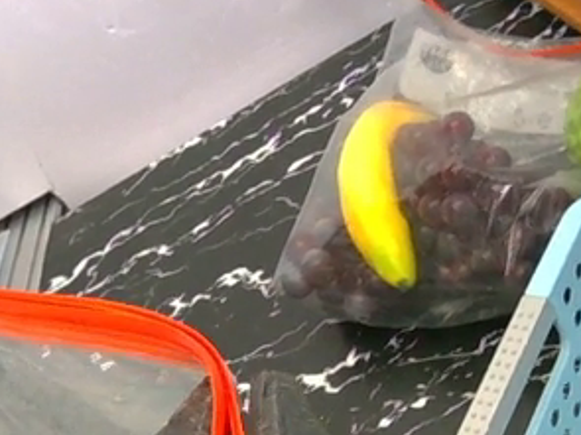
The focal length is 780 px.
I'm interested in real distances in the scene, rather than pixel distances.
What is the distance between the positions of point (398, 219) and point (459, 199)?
0.045 metres

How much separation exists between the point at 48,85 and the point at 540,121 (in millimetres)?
528

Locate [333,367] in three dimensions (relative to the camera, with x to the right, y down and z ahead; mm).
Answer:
(27, 93, 473)

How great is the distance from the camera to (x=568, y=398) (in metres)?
0.344

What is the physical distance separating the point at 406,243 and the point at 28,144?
1.772ft

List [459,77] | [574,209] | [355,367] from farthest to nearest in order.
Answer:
[459,77] > [355,367] > [574,209]

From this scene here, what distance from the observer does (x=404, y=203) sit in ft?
1.398

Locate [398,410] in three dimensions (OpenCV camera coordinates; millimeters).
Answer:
(60, 108, 425)

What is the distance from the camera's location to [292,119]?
0.724 metres

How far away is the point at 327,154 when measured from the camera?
0.493 m

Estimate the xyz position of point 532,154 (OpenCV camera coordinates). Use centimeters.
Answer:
(13.1, -3.3, 42.6)

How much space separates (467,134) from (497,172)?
0.152ft

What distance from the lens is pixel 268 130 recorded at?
2.404ft

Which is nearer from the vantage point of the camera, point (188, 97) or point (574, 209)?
point (574, 209)

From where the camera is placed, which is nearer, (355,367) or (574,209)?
(574,209)

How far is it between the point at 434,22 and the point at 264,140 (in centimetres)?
22.8

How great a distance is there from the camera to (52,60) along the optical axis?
2.556 feet

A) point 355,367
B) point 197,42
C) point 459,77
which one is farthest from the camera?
point 197,42

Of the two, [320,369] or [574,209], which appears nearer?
[574,209]

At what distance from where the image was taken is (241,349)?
1.733ft

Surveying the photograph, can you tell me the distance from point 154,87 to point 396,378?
0.470m

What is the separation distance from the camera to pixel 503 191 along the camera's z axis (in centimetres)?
38.1

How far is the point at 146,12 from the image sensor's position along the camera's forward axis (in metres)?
0.761
